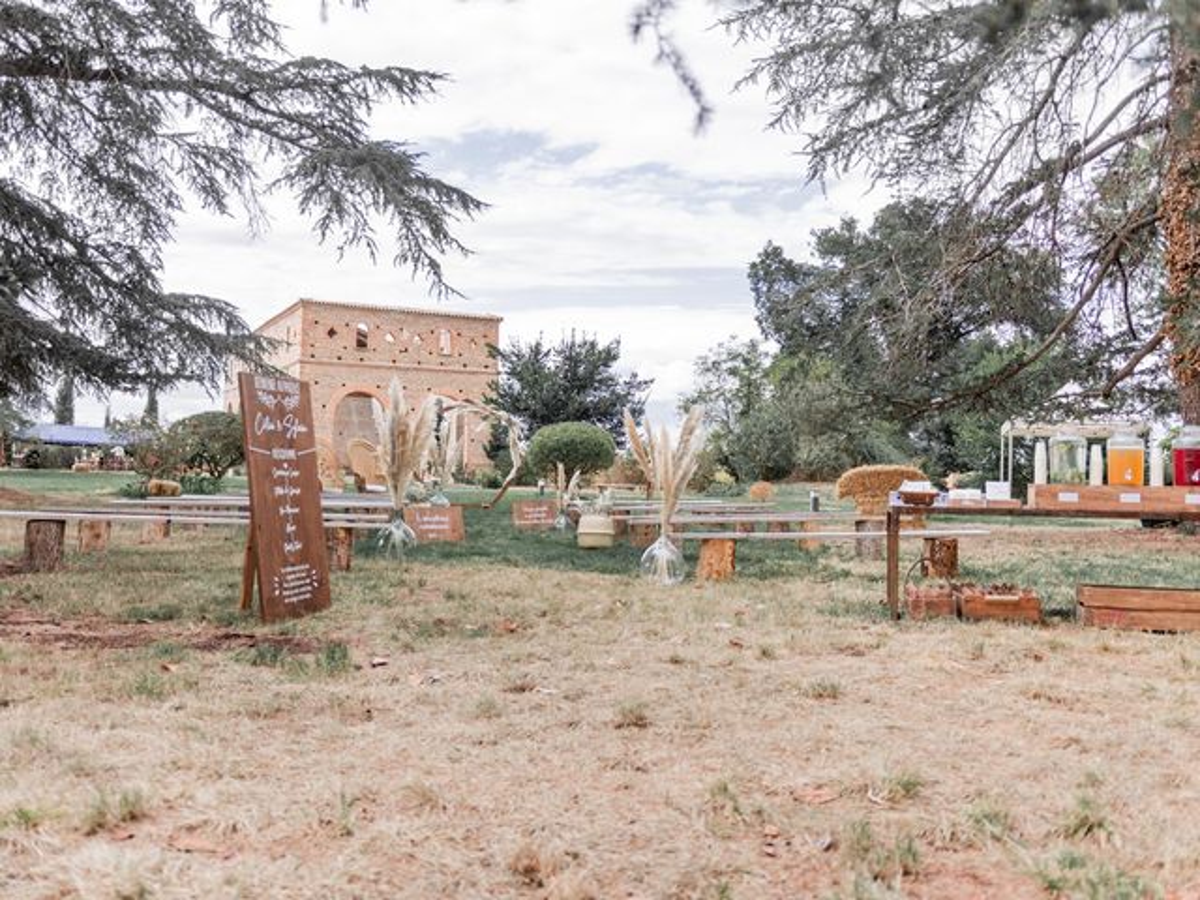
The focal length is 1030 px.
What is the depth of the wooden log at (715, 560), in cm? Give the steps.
Edge pixels: (715, 538), (715, 581)
True size: about 31.0 cm
Apparent size = 581 - 538 = 43 px
Depth = focal length * true size / apparent size = 1030 * 31.0 / 43 = 742.6 cm
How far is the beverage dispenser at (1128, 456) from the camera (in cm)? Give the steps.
Edge pixels: (1126, 433), (1126, 486)
True size: about 27.3 cm
Apparent size = 486 - 433 = 53 px
Depth = focal length * true size / apparent size = 1030 * 27.3 / 53 = 530.5 cm
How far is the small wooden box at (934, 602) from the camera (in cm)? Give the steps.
Edge pixels: (904, 603), (958, 601)
True size: about 29.4 cm
Apparent size = sqrt((958 - 904)^2 + (603 - 601)^2) = 54 px
Depth = focal length * true size / apparent size = 1030 * 29.4 / 54 = 560.8 cm
